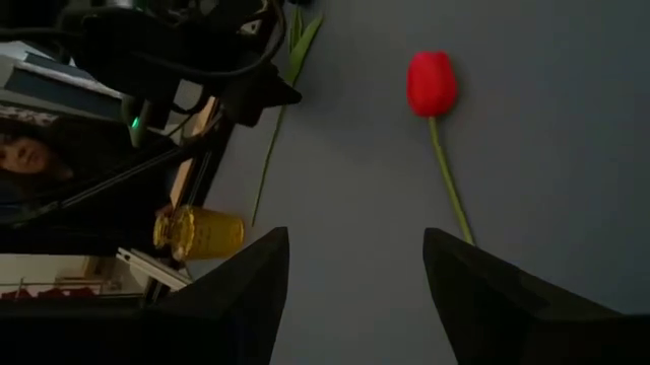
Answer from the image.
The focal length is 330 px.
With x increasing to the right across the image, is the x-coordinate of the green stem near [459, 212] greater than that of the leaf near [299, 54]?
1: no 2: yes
2
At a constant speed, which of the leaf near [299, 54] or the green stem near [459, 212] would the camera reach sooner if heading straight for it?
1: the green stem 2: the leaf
1
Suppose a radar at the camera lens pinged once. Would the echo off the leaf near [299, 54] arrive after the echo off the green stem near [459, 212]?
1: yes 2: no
1
